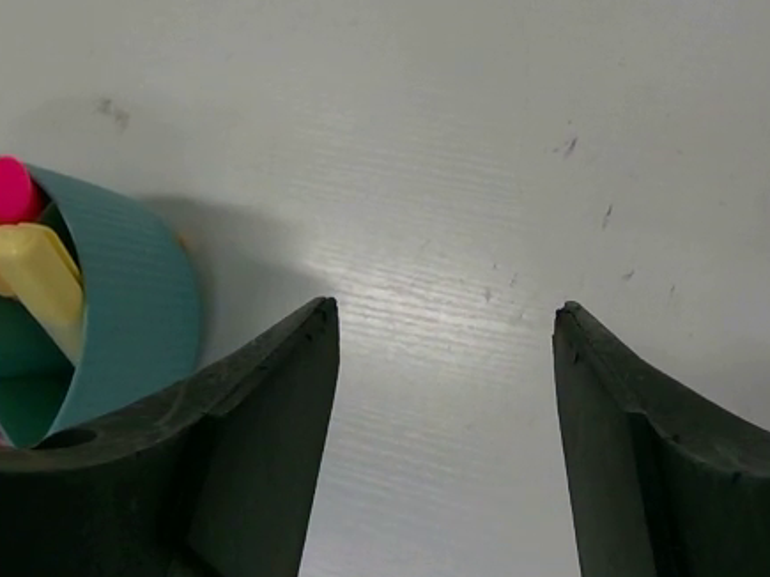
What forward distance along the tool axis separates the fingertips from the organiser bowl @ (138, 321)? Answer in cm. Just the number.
7.7
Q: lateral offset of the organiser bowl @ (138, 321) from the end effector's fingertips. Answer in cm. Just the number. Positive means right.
-13.6
